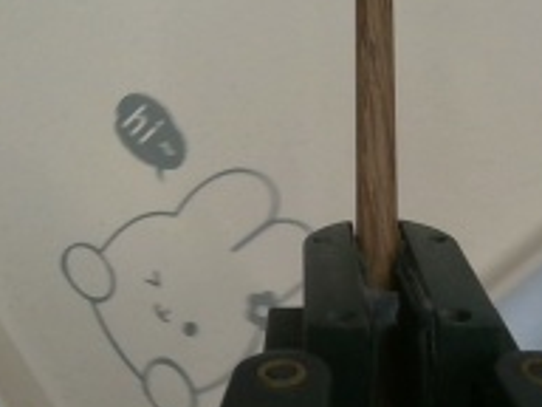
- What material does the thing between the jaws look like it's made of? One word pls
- Wood
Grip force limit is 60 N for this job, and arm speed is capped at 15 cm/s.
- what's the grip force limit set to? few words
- 60 N
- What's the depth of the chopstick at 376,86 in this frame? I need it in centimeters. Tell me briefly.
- About 10.9 centimeters from the camera.
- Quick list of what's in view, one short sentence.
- A black gripper, a thin brown stick, and a pale surface with a cartoon animal and a speech bubble drawn on it.
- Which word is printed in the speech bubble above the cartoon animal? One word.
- hi
